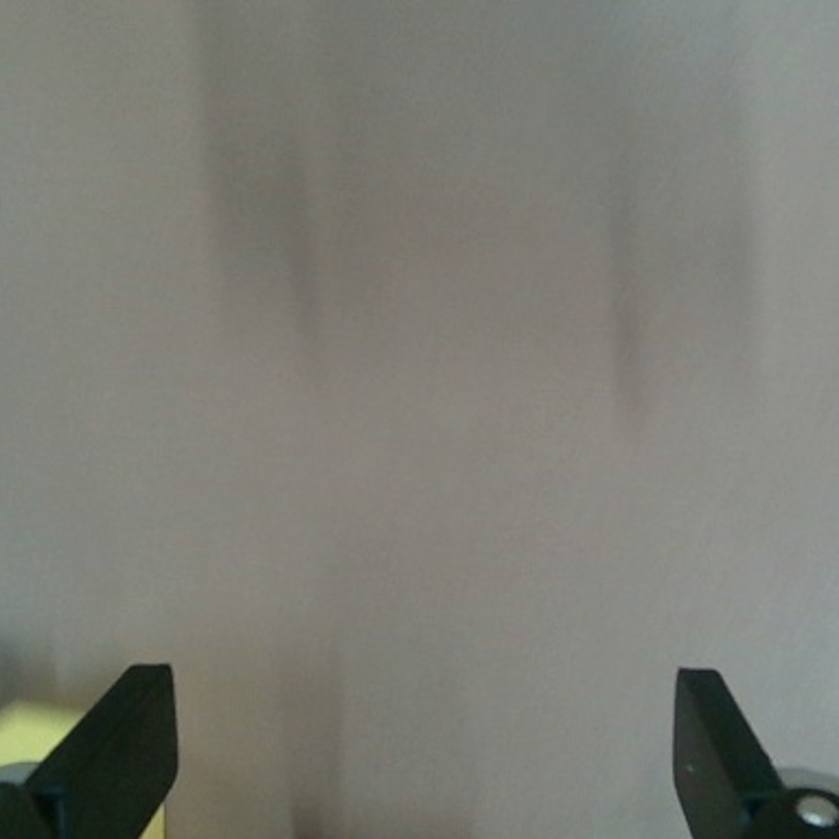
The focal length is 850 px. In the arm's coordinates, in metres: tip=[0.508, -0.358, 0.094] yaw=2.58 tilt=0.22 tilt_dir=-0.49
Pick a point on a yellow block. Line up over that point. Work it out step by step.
Yellow block: pixel (25, 730)
Spot straight below the gripper: (515, 562)
Error right in the image ≈ -0.173 m
Error up in the image ≈ -0.066 m
Image right, in the arm's axes = (cos(yaw), sin(yaw)) = (cos(2.58), sin(2.58)) = (-0.846, 0.533)
Image up, in the arm's axes = (-sin(yaw), cos(yaw)) = (-0.533, -0.846)
Move = error right · image right + error up · image up = -0.173 · (-0.846, 0.533) + (-0.066) · (-0.533, -0.846) = (0.182, -0.036) m
Goal = tip + move = (0.508, -0.358) + (0.182, -0.036) = (0.690, -0.394) m
Length of the move = √(0.182² + (-0.036)²) = 0.186 m
Lined up before moving (within 0.02 m)? 0.186 ≥ 0.02, so no
